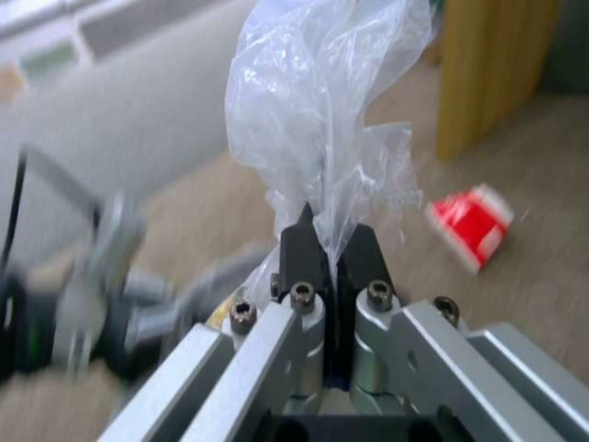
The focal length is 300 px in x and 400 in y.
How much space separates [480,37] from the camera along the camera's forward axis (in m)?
0.667

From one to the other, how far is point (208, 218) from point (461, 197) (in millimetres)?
672

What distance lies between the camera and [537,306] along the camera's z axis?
499mm

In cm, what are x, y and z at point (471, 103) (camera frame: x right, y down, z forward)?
(44.0, -21.9, 73.9)

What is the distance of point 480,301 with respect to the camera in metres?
0.530

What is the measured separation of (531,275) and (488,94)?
40.3 cm

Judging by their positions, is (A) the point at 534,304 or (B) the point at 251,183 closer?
(A) the point at 534,304

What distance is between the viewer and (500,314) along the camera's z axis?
1.657ft

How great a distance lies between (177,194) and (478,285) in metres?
0.898

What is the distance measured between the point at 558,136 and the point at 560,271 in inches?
13.55

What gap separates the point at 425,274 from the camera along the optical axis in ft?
1.937

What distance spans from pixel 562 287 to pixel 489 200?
0.162 metres

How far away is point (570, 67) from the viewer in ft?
2.564

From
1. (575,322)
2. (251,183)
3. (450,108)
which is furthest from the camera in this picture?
(251,183)

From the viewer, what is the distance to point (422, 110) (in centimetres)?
93.5

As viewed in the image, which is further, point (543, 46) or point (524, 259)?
point (543, 46)

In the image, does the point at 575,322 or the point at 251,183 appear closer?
the point at 575,322

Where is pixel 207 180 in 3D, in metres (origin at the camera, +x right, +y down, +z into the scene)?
(-0.307, -0.102, 1.024)

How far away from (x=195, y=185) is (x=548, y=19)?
1.089 meters

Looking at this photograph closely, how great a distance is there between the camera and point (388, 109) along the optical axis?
3.235ft

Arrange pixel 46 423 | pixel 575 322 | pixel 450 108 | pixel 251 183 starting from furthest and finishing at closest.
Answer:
pixel 251 183
pixel 450 108
pixel 46 423
pixel 575 322

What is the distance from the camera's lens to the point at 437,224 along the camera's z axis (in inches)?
24.71

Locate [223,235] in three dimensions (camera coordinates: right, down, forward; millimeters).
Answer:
(-202, 32, 829)
